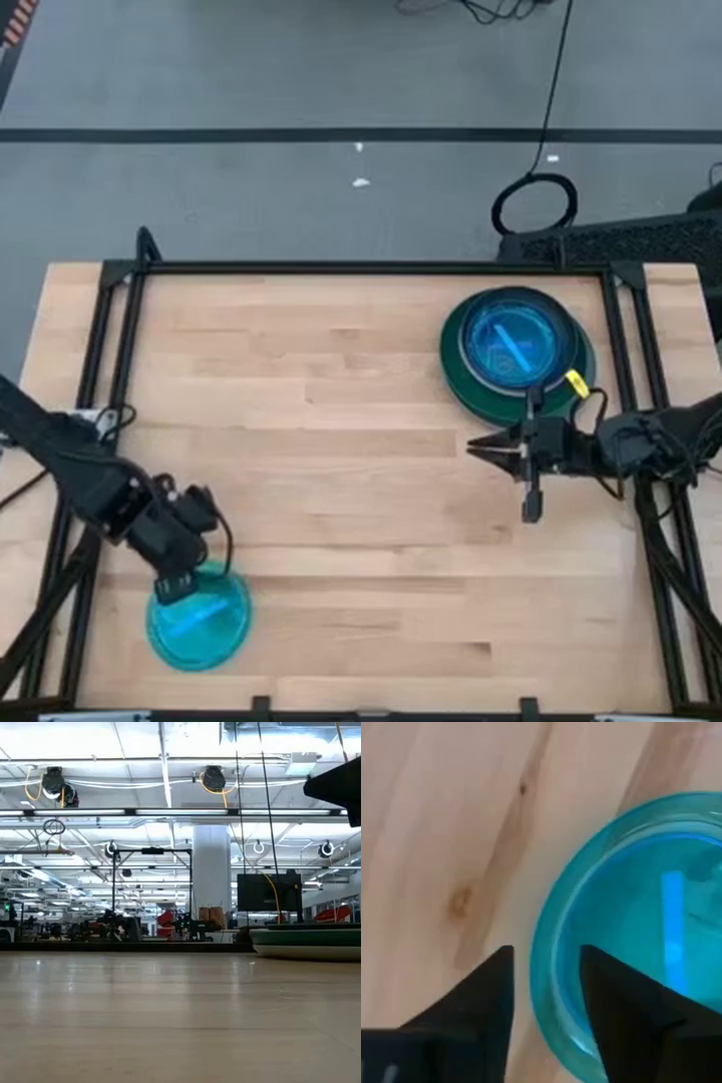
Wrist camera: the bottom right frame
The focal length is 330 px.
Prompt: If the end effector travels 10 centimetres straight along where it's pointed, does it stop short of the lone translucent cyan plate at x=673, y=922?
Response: no

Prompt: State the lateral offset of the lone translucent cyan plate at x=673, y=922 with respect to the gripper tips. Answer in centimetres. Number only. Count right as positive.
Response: 7.3

